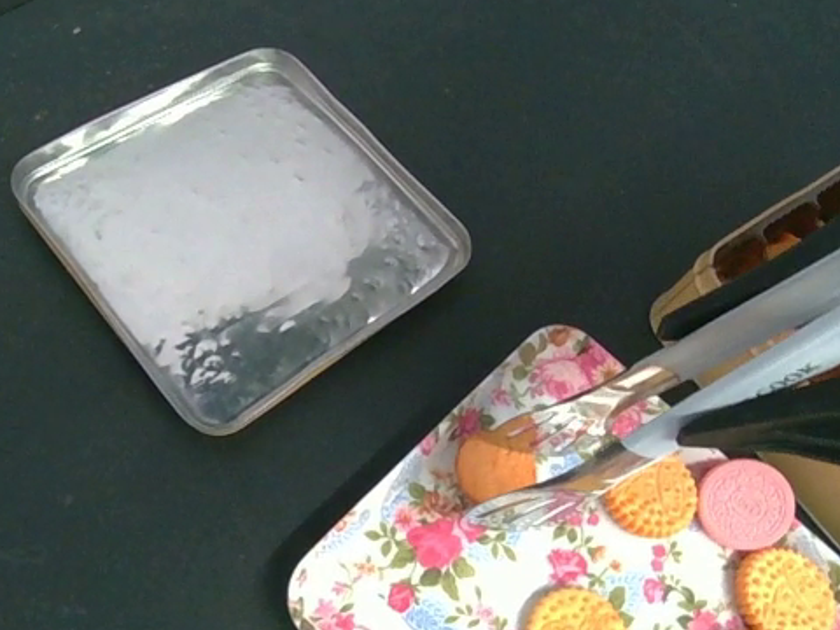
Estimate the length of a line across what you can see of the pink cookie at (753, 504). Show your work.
Real span ≈ 4.4 cm
Edge pixels: (699, 504), (793, 504)
Span in pixels = 793 - 699 = 94 px
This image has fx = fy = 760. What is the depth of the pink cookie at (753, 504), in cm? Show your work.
Distance = focal length · real span / span in pixels = 760 · 4.4 / 94 = 35.6 cm
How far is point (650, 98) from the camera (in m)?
0.487
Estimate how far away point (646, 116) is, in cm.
48.1
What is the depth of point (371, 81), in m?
0.462
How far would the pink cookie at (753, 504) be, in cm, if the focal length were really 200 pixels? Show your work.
Distance = focal length · real span / span in pixels = 200 · 4.4 / 94 = 9.4 cm
